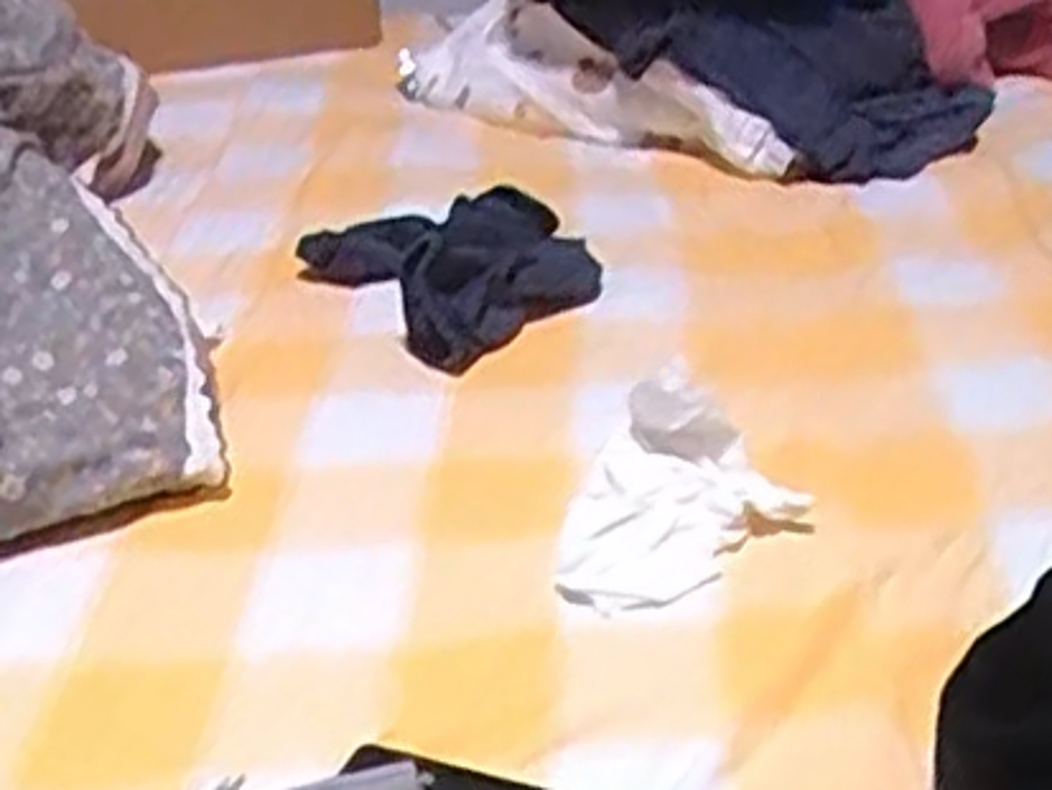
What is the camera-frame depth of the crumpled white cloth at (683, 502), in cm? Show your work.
Opposite edges: (563, 599), (737, 429)
Actual size parallel to the image plane ≈ 12.9 cm
Apparent size = √((737 − 563)² + (599 − 429)²) = 243 px
Focal length ≈ 1450 px
Depth = focal length × actual size / apparent size = 1450 × 12.9 / 243 = 77.0 cm
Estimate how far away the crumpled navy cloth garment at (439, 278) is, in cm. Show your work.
Opposite edges: (304, 278), (555, 214)
Actual size parallel to the image plane ≈ 18.5 cm
Apparent size = √((555 − 304)² + (278 − 214)²) = 259 px
Depth = focal length × actual size / apparent size = 1450 × 18.5 / 259 = 103.6 cm
